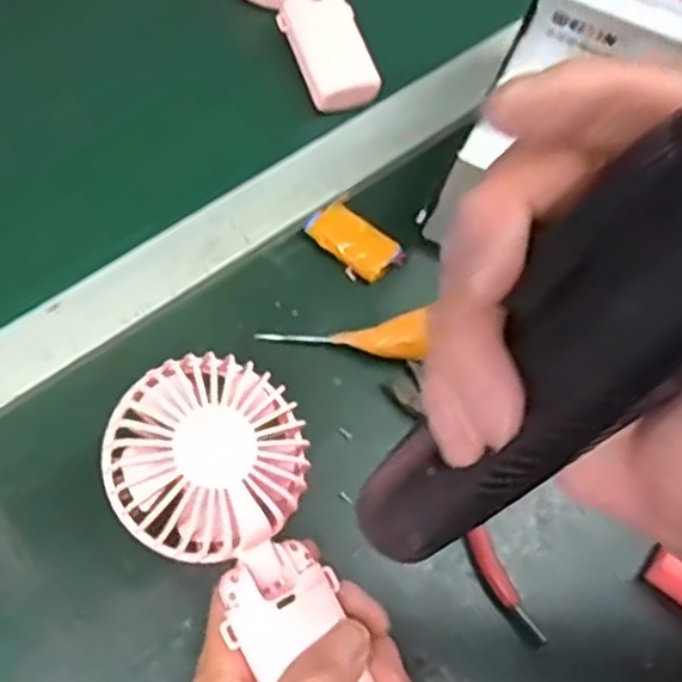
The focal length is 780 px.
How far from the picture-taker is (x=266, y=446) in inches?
12.84

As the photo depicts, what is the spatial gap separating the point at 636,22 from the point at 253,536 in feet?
0.97

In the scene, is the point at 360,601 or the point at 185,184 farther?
the point at 185,184

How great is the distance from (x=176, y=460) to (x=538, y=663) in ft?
0.67

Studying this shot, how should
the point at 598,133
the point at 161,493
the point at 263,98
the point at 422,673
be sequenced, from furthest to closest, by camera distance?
the point at 263,98 > the point at 422,673 > the point at 161,493 > the point at 598,133

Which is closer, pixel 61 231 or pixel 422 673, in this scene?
pixel 422 673

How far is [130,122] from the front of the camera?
2.569 ft

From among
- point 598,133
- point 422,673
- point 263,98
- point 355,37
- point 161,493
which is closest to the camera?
point 598,133

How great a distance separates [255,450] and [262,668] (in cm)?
8.8

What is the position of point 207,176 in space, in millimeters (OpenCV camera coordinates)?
(-141, -172, 797)

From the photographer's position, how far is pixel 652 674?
15.48 inches

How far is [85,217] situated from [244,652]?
598 millimetres

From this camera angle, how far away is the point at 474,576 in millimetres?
398

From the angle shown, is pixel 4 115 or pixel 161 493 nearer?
pixel 161 493

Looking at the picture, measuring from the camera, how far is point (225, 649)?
1.038ft

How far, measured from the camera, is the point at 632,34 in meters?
0.39

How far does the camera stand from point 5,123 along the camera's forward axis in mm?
766

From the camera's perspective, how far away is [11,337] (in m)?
0.40

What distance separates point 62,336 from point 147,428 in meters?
0.13

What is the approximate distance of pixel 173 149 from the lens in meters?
0.79

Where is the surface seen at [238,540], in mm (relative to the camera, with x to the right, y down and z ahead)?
(-43, 82, 317)

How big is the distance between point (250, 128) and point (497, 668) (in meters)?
0.56

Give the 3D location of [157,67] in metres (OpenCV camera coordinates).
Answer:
(-0.187, -0.276, 0.768)
